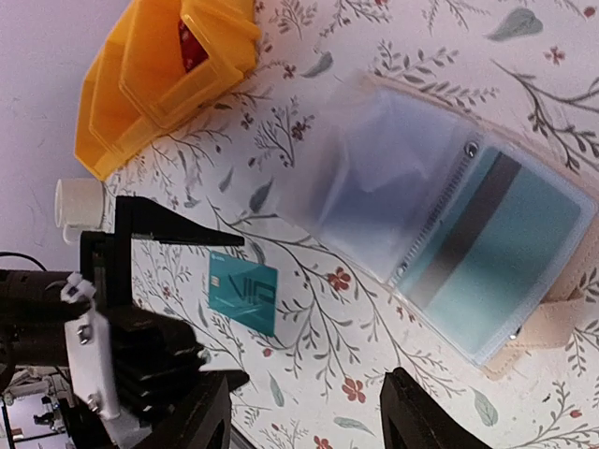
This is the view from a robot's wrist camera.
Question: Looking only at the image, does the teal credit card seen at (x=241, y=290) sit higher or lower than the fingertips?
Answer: higher

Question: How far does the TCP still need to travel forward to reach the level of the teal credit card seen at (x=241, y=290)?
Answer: approx. 14.1 centimeters

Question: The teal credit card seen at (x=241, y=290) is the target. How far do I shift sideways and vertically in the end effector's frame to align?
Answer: left by 4.8 centimeters; down by 6.9 centimeters

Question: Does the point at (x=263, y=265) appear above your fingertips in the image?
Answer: yes

